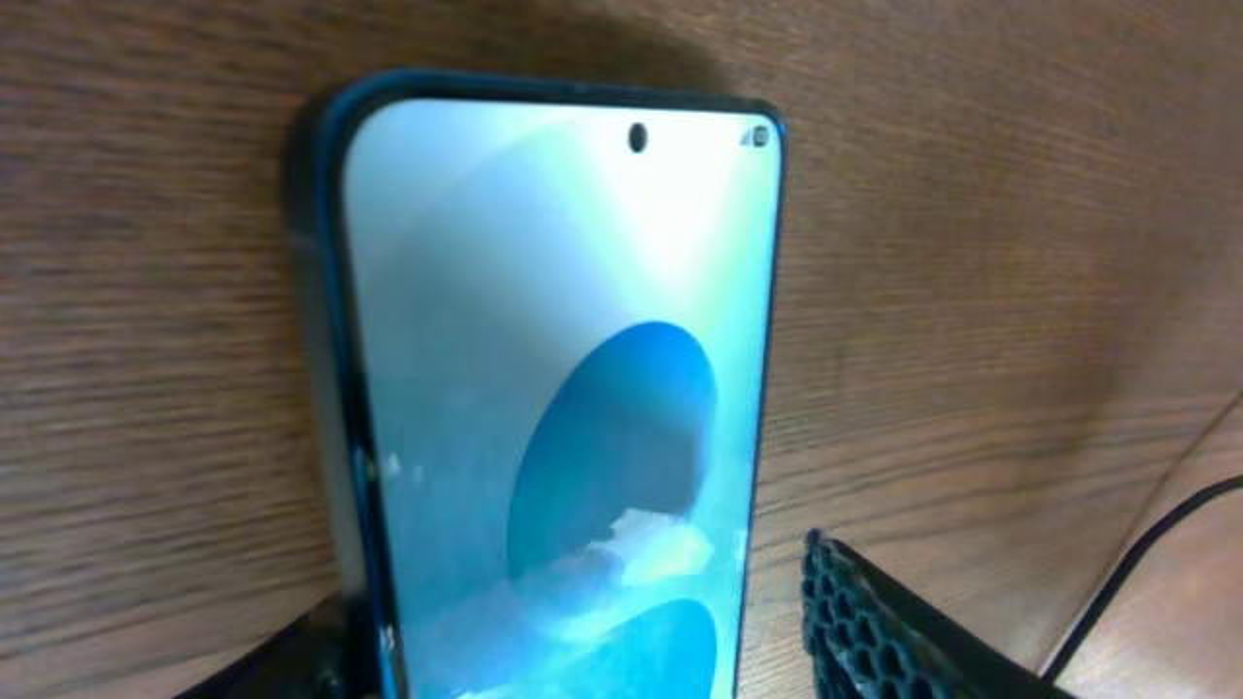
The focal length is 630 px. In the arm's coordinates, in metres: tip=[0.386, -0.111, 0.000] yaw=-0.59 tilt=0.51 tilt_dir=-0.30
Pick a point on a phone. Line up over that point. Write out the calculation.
Phone: at (533, 216)
Where the gripper would land: (613, 570)
Gap right in the image ~ -0.012 m
Gap up in the image ~ 0.054 m
Image right, in the arm's axes = (cos(yaw), sin(yaw)) = (cos(-0.59), sin(-0.59)) = (0.831, -0.556)
Image up, in the arm's axes = (-sin(yaw), cos(yaw)) = (0.556, 0.831)
Move = gap right * image right + gap up * image up = -0.012 * (0.831, -0.556) + 0.054 * (0.556, 0.831) = (0.020, 0.052) m
Target = tip + move = (0.386, -0.111) + (0.020, 0.052) = (0.406, -0.059) m
Distance to move = sqrt(0.020**2 + 0.052**2) = 0.056 m
Lined up to begin with (within 0.02 m)? 0.056 >= 0.02, so no
